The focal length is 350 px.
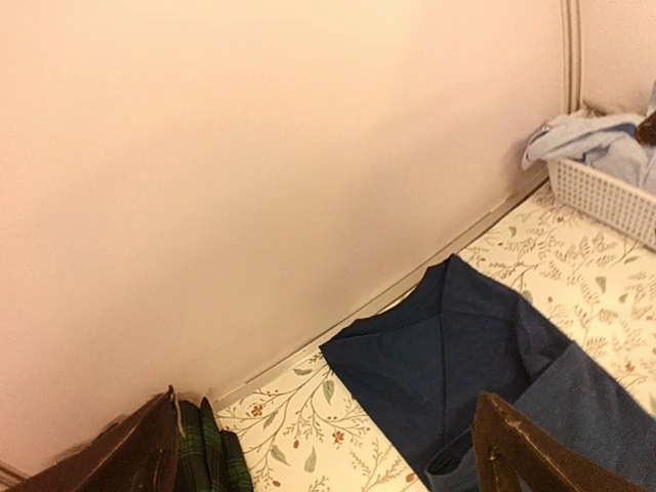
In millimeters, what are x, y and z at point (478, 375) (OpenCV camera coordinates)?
(170, 149, 344)

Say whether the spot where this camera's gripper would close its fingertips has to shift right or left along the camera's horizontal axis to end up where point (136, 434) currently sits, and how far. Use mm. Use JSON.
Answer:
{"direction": "left", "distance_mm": 47}

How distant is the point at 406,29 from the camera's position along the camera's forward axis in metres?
0.326

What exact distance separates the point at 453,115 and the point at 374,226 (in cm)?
18.1

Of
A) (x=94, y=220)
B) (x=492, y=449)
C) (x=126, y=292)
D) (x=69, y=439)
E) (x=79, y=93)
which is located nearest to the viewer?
(x=492, y=449)

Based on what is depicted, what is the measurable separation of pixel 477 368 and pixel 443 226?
0.226 metres

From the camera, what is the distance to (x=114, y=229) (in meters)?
0.272

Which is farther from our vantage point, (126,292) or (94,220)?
(126,292)

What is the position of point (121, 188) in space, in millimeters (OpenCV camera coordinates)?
(-174, -45, 262)

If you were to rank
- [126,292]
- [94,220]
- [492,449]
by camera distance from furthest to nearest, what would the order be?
[126,292] > [94,220] > [492,449]

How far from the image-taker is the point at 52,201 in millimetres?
232

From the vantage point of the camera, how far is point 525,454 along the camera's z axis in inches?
2.44

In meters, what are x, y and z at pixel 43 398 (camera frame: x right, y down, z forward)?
(-0.332, 0.185, 0.291)

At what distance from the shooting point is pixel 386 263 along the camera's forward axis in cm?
47.5

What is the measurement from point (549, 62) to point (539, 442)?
0.665 m

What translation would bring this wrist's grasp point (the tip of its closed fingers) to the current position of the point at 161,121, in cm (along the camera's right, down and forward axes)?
(-13.5, -15.1, 16.3)

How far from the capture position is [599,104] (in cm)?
51.8

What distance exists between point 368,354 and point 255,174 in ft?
0.787

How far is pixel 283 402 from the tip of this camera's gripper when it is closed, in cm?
33.8

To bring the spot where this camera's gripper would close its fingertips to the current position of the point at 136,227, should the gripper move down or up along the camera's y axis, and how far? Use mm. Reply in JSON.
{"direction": "up", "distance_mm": 65}

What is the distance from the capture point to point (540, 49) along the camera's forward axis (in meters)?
0.456

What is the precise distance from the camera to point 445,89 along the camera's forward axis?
391mm

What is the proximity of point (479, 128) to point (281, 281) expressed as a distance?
348mm

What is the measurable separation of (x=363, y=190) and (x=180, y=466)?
370 millimetres

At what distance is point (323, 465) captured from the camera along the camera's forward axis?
322 millimetres

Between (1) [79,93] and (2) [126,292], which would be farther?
(2) [126,292]

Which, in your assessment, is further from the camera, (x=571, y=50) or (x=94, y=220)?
(x=571, y=50)
